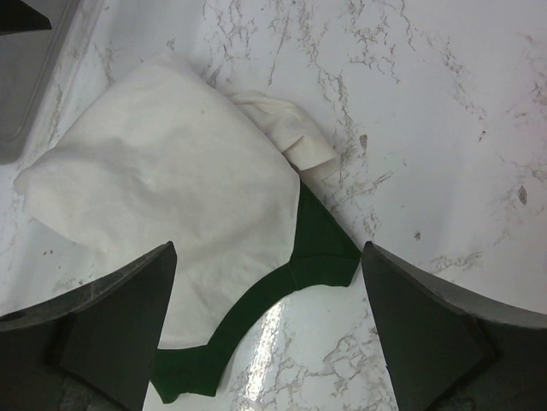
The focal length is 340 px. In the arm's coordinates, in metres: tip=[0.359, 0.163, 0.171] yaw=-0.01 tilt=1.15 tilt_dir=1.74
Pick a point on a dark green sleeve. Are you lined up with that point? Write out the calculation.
Dark green sleeve: pixel (317, 253)
Going straight down, the gripper lands at: (332, 270)
Error right in the image ≈ -0.012 m
Error up in the image ≈ 0.015 m
Image right, in the arm's axes = (cos(yaw), sin(yaw)) = (cos(-0.01), sin(-0.01)) = (1.000, -0.010)
Image up, in the arm's axes = (-sin(yaw), cos(yaw)) = (0.010, 1.000)
Move = error right × image right + error up × image up = -0.012 × (1.000, -0.010) + 0.015 × (0.010, 1.000) = (-0.012, 0.015) m
Goal = tip + move = (0.359, 0.163) + (-0.012, 0.015) = (0.347, 0.178) m
Length of the move = √((-0.012)² + 0.015²) = 0.019 m
Lined up (within 0.02 m)? 0.019 < 0.02, so yes
